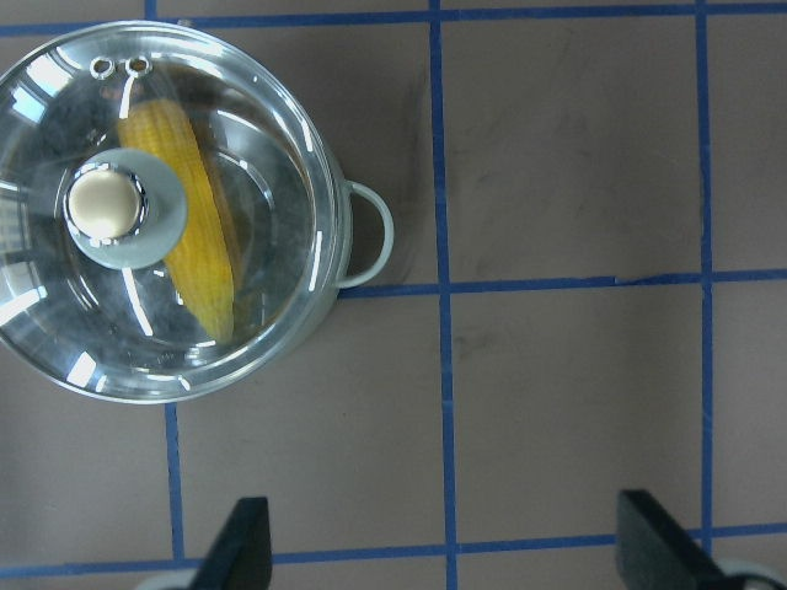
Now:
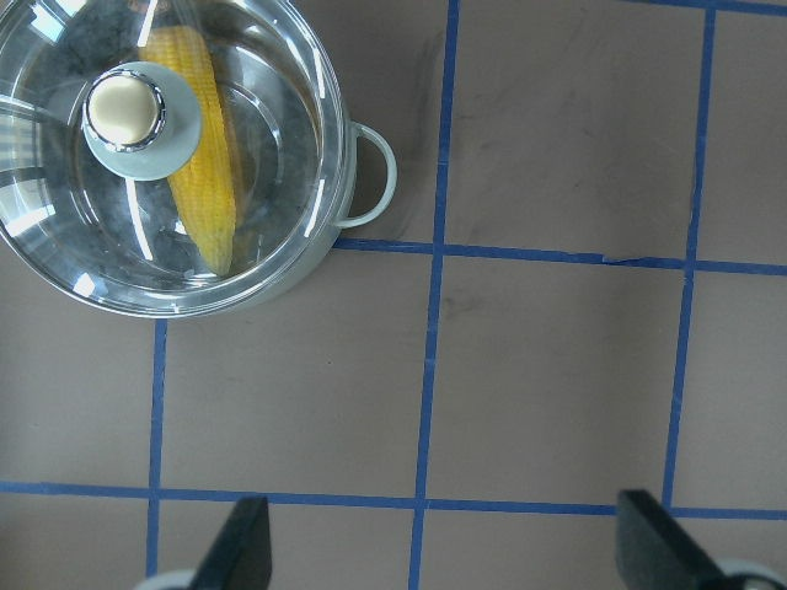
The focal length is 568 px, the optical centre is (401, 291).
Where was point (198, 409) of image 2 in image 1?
[216, 475]
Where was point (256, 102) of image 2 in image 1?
[243, 164]
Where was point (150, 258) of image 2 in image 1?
[151, 334]
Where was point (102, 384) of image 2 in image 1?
[117, 458]
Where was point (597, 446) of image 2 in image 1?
[628, 474]
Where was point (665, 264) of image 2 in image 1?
[681, 279]
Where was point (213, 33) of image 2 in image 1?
[192, 100]
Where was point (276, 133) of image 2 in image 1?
[267, 193]
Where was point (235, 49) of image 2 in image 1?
[216, 113]
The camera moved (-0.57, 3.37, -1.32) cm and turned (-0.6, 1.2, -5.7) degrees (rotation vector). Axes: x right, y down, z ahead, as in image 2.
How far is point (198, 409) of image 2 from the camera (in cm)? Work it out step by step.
Same point in image 1: (216, 475)
Lens distortion: small
With the camera's turn undone = (216, 475) rotated by (0.6, -1.2, 5.7) degrees = (186, 450)
Shift in y = 450 − 409 = 41 px
Pixels from centre = 450 − 291 = 159 px
Depth = (focal length × move down − pixels from centre × move ahead) / shift = (568 × 3.37 − 159 × (-1.32)) / 41 = (1914.16 − (-209.88)) / 41 = 2124.04 / 41 = 51.8 cm
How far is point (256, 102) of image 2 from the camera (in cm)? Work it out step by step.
Same point in image 1: (243, 164)
Lens distortion: small
With the camera's turn undone = (243, 164) rotated by (0.6, -1.2, 5.7) degrees = (244, 141)
Shift in y = 141 − 102 = 39 px
Pixels from centre = 141 − 291 = -150 px
Depth = (focal length × move down − pixels from centre × move ahead) / shift = (568 × 3.37 − (-150) × (-1.32)) / 39 = (1914.16 − 198) / 39 = 1716.16 / 39 = 44.0 cm
